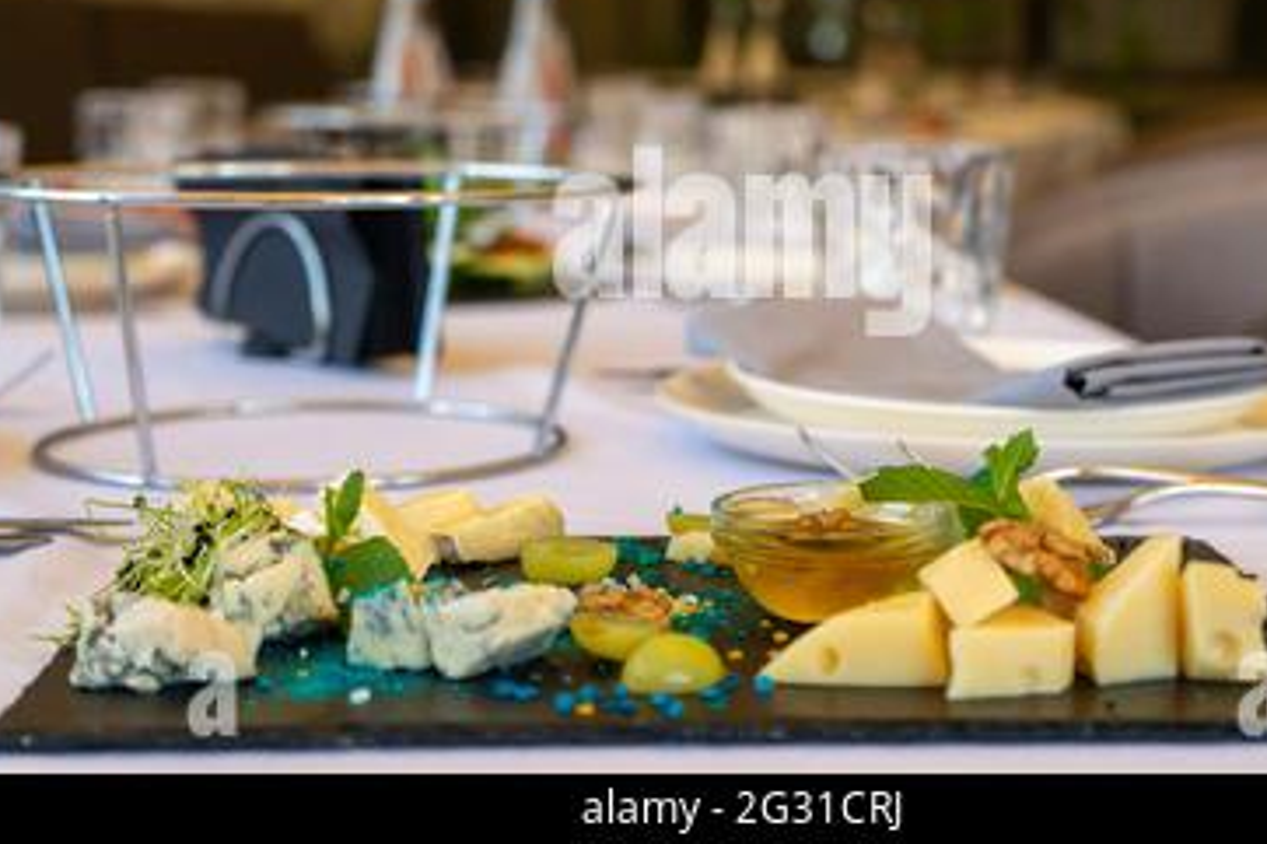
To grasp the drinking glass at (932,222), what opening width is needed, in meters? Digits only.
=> 0.085
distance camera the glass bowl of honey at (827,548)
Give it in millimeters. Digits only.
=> 884
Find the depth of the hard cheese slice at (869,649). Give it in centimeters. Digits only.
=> 83.6
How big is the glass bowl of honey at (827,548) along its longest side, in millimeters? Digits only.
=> 63
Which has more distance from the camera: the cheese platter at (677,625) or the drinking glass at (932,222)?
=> drinking glass
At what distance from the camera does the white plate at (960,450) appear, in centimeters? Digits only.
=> 111.5
